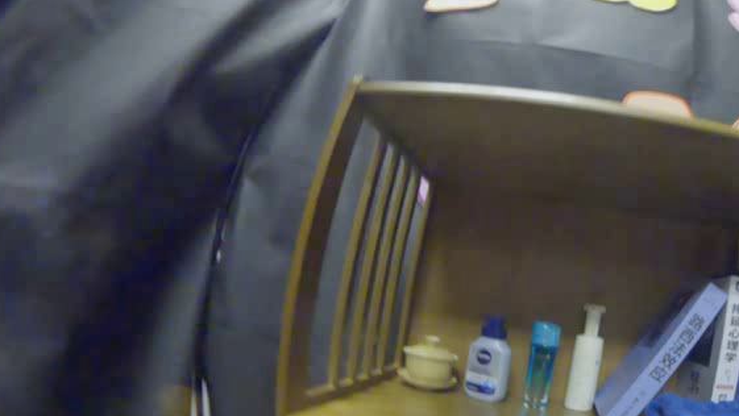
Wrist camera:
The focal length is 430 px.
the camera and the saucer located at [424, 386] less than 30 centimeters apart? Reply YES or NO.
NO
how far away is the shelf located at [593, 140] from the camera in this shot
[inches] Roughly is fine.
The estimated depth of the shelf located at [593, 140] from the camera is 16 inches.
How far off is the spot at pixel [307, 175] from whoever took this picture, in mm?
The distance between the lens and the spot at pixel [307, 175] is 810 millimeters.
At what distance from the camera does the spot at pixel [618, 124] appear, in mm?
The range from the camera to the spot at pixel [618, 124] is 356 millimeters.
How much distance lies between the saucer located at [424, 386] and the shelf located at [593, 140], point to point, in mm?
Measured point to point, the saucer located at [424, 386] and the shelf located at [593, 140] are 440 millimeters apart.
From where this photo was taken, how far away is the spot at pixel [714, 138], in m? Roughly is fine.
Along the camera's viewing axis, the spot at pixel [714, 138] is 0.31 meters out.
